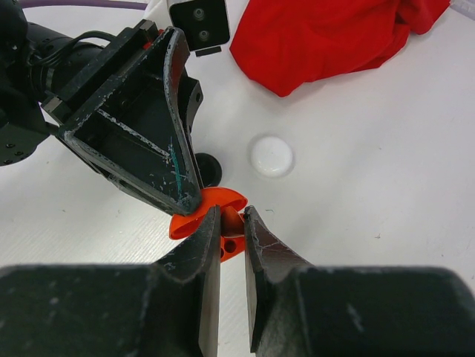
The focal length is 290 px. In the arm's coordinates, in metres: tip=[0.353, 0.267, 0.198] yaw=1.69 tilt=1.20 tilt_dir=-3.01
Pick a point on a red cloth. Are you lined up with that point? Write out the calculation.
Red cloth: pixel (289, 42)
Spot straight below the gripper: (233, 212)
Gap right in the image ≈ 0.064 m
Gap up in the image ≈ 0.237 m
Image right, in the arm's axes = (cos(yaw), sin(yaw)) = (cos(1.69), sin(1.69)) = (-0.119, 0.993)
Image up, in the arm's axes = (-sin(yaw), cos(yaw)) = (-0.993, -0.119)
Move = gap right × image right + gap up × image up = 0.064 × (-0.119, 0.993) + 0.237 × (-0.993, -0.119) = (-0.243, 0.035) m
Goal = tip + move = (0.353, 0.267) + (-0.243, 0.035) = (0.110, 0.302) m
Length of the move = √((-0.243)² + 0.035²) = 0.246 m
Lined up (within 0.02 m)? 0.246 ≥ 0.02, so no
